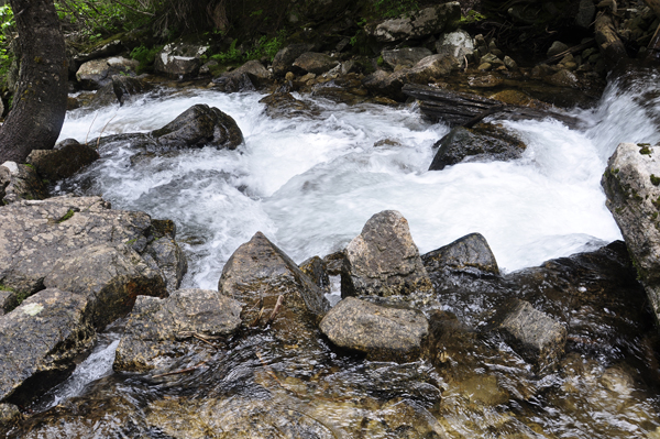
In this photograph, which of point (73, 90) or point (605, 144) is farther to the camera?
point (73, 90)

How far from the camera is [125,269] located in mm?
3604

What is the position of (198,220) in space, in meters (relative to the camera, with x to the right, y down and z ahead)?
(-1.89, 0.02, 5.75)

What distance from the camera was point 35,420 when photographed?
239cm

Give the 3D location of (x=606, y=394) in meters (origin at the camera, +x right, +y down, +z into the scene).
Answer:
(1.96, 1.24, 2.84)

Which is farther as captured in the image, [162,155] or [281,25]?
[281,25]

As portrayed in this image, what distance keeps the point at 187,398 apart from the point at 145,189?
15.6ft

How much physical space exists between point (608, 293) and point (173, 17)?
15953mm

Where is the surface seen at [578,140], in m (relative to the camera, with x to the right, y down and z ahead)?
(4.55, -1.45, 7.34)

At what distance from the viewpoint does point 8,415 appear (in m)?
2.35

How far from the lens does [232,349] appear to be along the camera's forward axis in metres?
3.02

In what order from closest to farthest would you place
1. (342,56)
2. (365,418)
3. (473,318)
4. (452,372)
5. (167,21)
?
(365,418)
(452,372)
(473,318)
(342,56)
(167,21)

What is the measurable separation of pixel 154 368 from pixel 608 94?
9320mm

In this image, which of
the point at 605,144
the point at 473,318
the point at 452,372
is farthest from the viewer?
the point at 605,144

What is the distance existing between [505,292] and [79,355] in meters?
3.74

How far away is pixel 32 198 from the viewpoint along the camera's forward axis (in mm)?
5543

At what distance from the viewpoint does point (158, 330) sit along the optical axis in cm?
296

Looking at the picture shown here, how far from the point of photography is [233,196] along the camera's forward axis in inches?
257

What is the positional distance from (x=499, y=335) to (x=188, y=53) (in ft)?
46.7

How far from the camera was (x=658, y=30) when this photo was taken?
26.6ft

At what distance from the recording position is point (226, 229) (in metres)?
5.59

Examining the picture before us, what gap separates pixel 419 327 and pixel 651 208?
2.01 metres

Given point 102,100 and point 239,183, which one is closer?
point 239,183
